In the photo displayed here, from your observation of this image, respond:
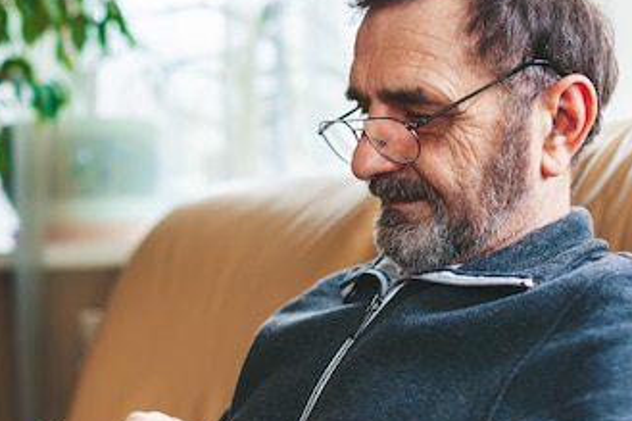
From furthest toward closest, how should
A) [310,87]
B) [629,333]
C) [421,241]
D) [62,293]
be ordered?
[62,293], [310,87], [421,241], [629,333]

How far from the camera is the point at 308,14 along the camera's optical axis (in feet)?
7.57

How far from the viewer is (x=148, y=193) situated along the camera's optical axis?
2585 millimetres

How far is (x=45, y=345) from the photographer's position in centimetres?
284

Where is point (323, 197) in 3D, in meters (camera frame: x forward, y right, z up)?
(1.76, 0.01, 0.02)

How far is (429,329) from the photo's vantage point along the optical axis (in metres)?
1.13

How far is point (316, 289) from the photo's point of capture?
1.42 m

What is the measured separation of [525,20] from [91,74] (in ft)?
5.43

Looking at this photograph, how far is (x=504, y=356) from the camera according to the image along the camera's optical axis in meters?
1.06

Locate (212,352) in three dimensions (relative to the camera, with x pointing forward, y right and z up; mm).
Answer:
(1723, -131, -179)

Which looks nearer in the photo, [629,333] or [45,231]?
[629,333]

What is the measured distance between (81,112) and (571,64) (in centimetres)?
169

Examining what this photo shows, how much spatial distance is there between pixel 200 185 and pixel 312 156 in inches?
13.0

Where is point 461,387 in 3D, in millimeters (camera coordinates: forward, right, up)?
(1071, 113, -138)

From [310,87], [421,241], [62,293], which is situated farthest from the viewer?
[62,293]

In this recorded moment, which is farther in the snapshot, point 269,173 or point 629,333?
point 269,173

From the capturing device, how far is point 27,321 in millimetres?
2791

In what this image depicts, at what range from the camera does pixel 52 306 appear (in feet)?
9.24

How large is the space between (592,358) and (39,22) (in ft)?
5.37

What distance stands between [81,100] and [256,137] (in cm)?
51

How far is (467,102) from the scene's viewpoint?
1.19 meters

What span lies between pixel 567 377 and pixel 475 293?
173 mm

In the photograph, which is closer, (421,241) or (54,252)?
(421,241)
